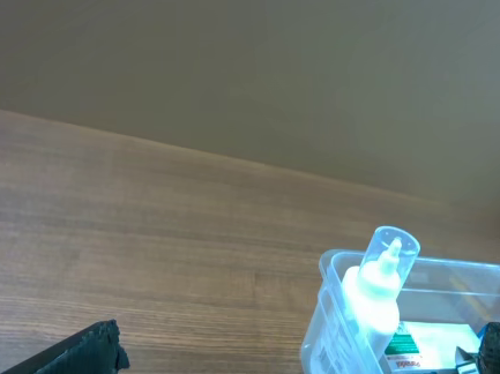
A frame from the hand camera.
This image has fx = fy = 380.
Query: How far must you still advance to be level with the container at pixel (x=329, y=346)?
a. 0.12 metres
b. 0.05 metres
c. 0.08 metres
Result: a.
Query: Looking at the image, how far left or right of the fingertips is the container at pixel (x=329, y=346)? Round it.
Result: 0.02 metres right.
Query: how far is the container at pixel (x=329, y=346) off the gripper line vertically in the hand cam
a. 0.13 metres up
b. 0.13 metres down
Result: b.
